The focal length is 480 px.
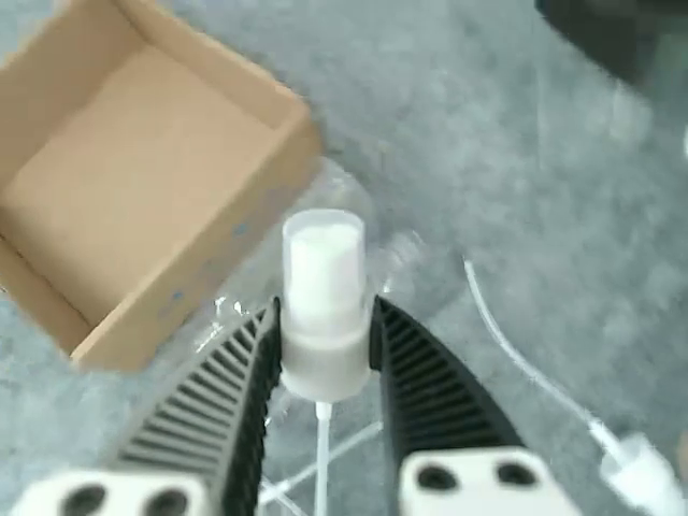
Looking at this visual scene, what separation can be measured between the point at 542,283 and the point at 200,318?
0.179 meters

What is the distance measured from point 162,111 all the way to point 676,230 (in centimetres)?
30.2

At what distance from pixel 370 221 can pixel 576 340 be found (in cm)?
11.9

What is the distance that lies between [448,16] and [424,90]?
0.190 ft

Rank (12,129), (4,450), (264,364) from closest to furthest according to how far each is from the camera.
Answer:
(264,364)
(4,450)
(12,129)

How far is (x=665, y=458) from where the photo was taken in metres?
0.213

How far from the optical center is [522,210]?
10.23 inches

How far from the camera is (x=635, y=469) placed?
0.671 feet

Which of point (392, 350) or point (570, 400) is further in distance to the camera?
point (570, 400)

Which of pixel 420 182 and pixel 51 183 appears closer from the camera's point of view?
pixel 420 182

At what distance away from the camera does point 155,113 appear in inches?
12.25

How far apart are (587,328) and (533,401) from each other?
1.76 inches

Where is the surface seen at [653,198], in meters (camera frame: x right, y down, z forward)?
(0.161, -0.032, 0.253)

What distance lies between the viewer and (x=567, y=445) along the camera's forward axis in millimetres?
220

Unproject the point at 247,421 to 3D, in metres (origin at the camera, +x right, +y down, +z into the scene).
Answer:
(-0.018, 0.031, 0.092)

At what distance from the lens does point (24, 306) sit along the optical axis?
0.235 meters

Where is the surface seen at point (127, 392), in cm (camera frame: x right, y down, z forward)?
(-11.2, 6.9, 25.3)

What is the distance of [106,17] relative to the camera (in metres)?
0.287

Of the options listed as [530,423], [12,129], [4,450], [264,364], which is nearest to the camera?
[264,364]

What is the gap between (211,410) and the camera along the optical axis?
91mm

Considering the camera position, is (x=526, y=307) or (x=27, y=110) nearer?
(x=526, y=307)

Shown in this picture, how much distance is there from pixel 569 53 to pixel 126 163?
276 mm

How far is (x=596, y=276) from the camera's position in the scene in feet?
0.798
